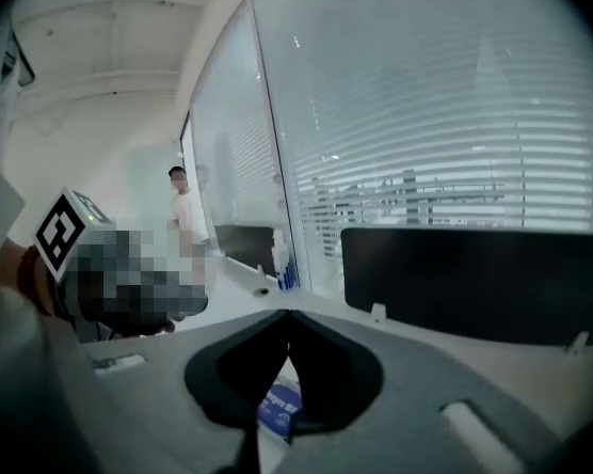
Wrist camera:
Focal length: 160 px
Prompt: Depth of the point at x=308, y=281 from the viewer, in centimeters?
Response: 58.7

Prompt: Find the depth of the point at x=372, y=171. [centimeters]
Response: 33.7

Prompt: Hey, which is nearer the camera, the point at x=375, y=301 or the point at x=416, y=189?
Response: point at x=416, y=189

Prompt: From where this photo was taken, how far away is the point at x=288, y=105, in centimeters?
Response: 43.4

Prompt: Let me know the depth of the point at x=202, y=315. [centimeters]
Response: 49.2

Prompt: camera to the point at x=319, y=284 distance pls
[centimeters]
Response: 55.2

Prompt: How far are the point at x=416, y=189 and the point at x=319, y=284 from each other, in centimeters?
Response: 41.1

